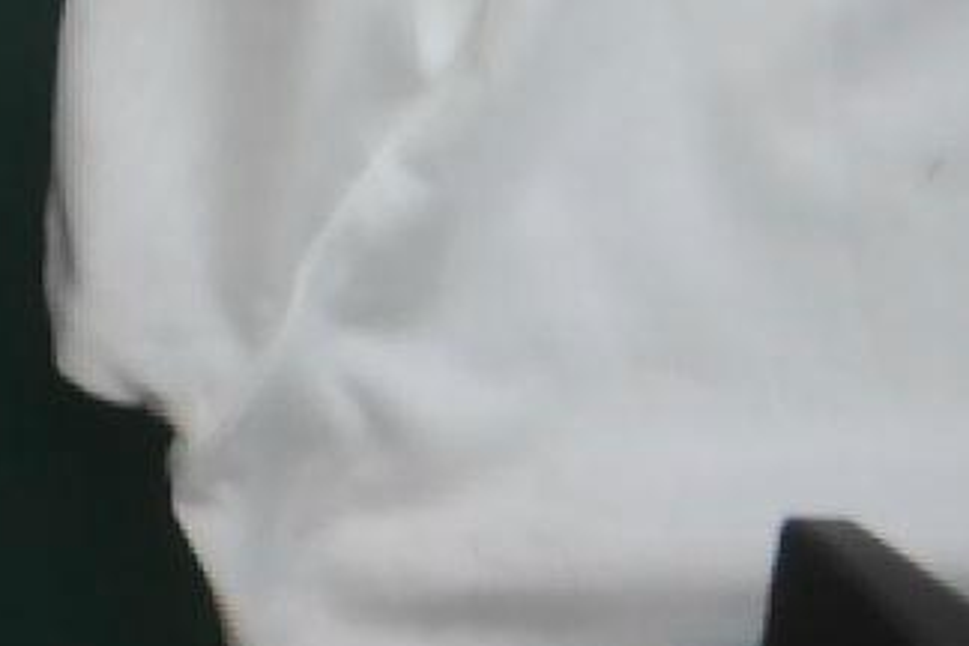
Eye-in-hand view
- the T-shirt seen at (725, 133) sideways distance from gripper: 2.8 inches to the right
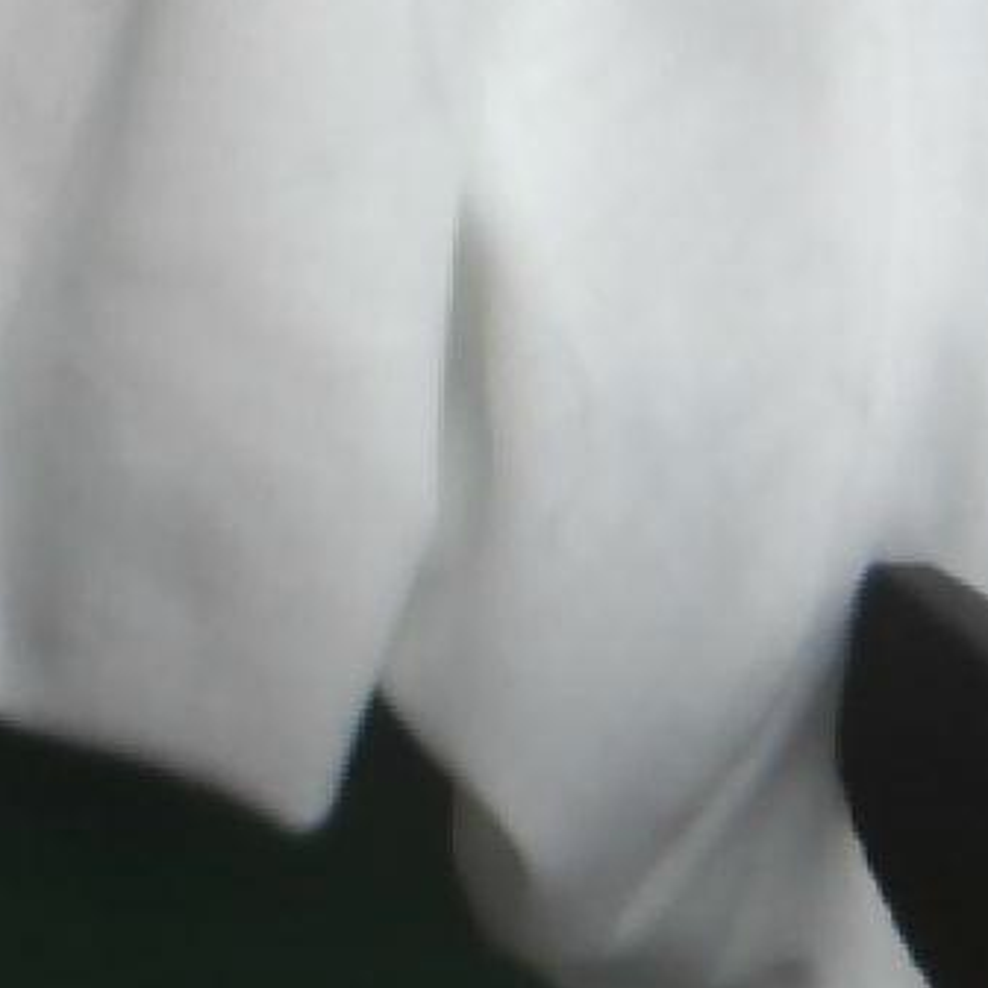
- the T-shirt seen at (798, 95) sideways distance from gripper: 1.6 inches to the right
